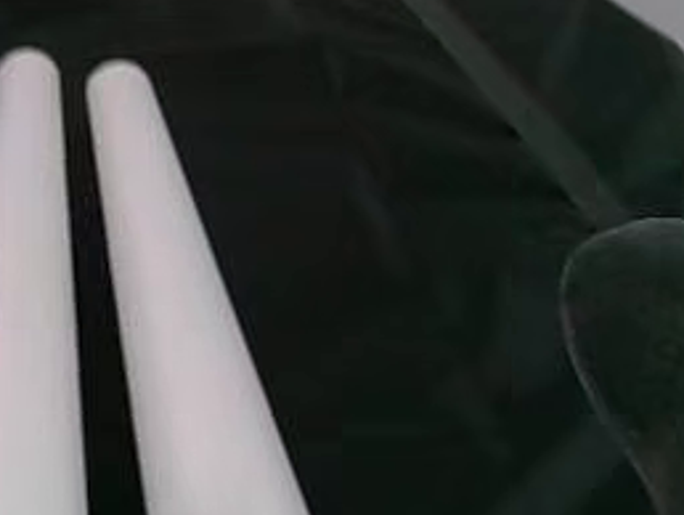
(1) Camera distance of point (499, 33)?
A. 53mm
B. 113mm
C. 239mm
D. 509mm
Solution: D
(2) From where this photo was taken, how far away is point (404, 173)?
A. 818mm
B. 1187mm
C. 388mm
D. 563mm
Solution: C
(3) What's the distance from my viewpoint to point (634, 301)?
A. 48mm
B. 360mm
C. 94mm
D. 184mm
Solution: C
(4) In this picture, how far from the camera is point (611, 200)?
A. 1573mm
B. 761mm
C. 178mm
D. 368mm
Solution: D
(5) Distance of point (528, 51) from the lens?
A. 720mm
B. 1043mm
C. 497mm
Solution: C
